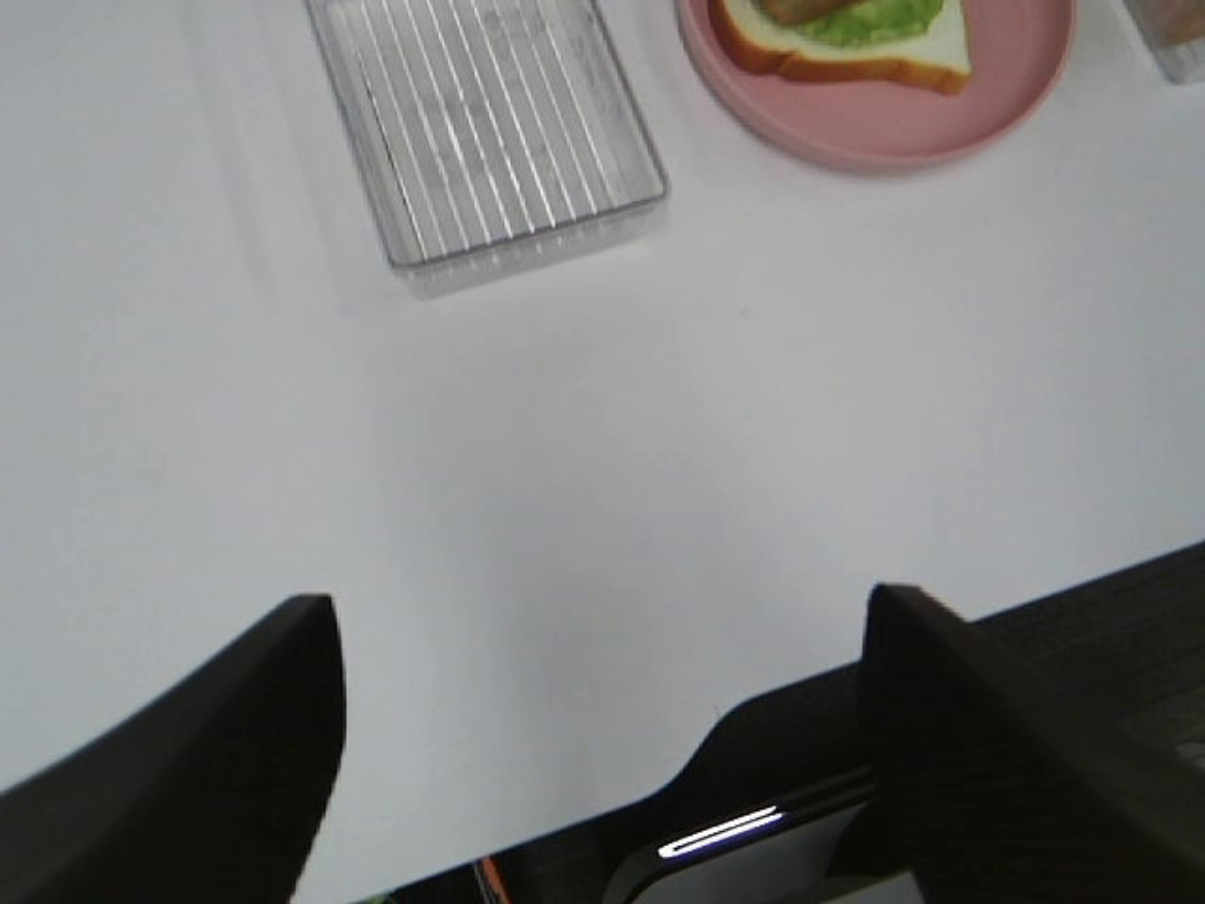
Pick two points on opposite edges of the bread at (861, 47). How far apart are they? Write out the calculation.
Actual size ~ 12.5 cm
Endpoints: (722, 47), (966, 47)
Size in pixels = 966 - 722 = 244 px
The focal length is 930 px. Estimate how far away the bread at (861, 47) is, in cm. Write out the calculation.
Depth = focal length * actual size / size in pixels = 930 * 12.5 / 244 = 47.6 cm
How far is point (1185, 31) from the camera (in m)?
0.49
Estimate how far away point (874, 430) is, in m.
0.45
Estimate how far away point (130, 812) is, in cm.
7.1
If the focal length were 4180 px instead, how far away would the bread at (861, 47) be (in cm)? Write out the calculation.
Depth = focal length * actual size / size in pixels = 4180 * 12.5 / 244 = 214.1 cm
